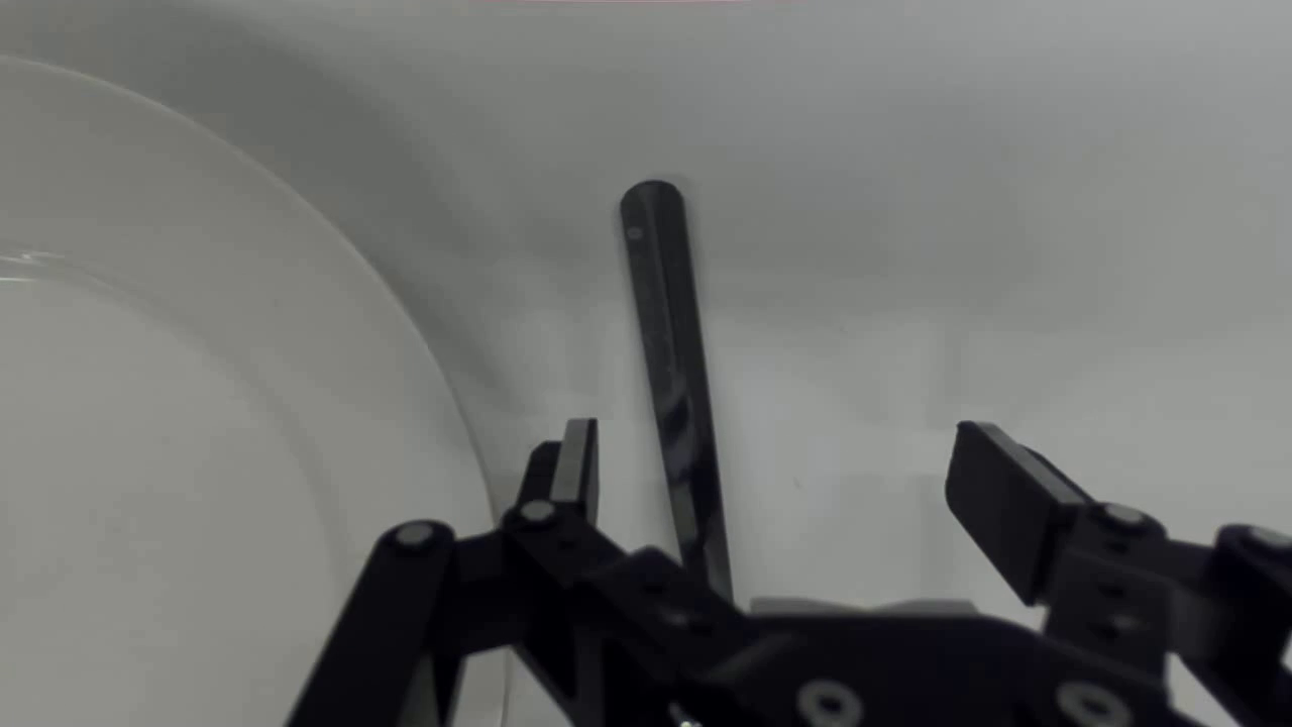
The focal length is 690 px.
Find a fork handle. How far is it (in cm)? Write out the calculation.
Pixel: (668, 323)
Edges: (651, 396), (709, 387)
Apparent size = √((709 - 651)² + (396 - 387)²) = 59 px
Actual size ≈ 1.5 cm
Depth = focal length · actual size / apparent size = 690 · 1.5 / 59 = 17.5 cm
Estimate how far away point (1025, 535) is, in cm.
12.9
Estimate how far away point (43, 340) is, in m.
0.17
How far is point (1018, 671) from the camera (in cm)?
7.7
